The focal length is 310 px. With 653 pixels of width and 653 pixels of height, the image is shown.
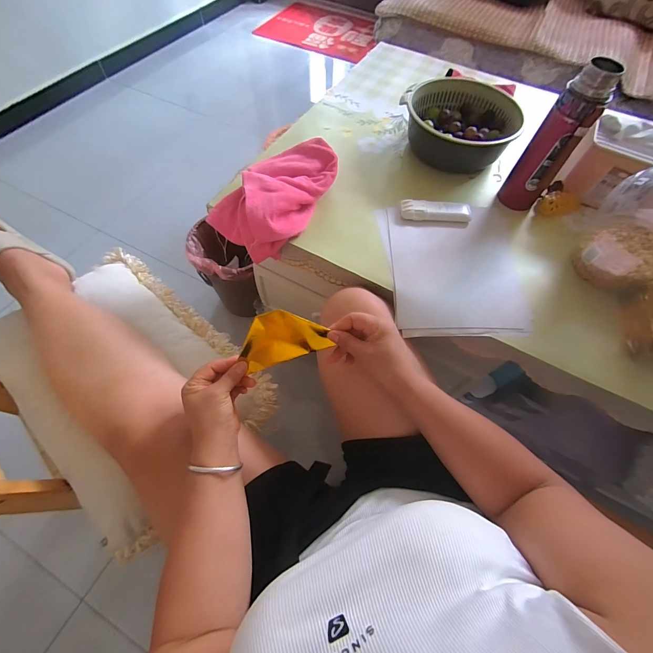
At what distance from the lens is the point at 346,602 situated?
240mm

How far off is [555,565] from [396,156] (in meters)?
0.687

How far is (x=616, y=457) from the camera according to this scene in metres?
0.697

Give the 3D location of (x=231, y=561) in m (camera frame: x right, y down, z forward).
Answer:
(-0.105, 0.261, 0.347)

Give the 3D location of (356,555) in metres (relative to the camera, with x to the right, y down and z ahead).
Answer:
(0.026, 0.197, 0.267)

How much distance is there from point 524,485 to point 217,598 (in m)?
0.352

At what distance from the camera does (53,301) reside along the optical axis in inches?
21.47

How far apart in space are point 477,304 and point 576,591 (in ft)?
1.144

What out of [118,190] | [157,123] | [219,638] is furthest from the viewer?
[157,123]

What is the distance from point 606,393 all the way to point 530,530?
0.874ft

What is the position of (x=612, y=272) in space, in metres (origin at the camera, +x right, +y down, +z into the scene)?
(0.430, -0.082, 0.464)

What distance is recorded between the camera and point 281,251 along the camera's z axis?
0.565 meters

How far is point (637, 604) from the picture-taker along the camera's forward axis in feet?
0.583

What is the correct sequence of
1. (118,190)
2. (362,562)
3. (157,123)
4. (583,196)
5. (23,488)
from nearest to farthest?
(362,562) → (23,488) → (583,196) → (118,190) → (157,123)

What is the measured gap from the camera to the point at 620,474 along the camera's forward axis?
0.699 m

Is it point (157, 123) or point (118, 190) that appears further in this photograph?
point (157, 123)

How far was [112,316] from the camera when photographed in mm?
560

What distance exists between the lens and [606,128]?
1.821ft

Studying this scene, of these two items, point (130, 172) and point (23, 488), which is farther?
point (130, 172)

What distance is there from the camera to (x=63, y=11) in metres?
1.641

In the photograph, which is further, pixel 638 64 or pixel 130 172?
pixel 130 172

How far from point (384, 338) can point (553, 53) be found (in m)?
1.299

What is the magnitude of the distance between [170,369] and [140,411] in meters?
0.092
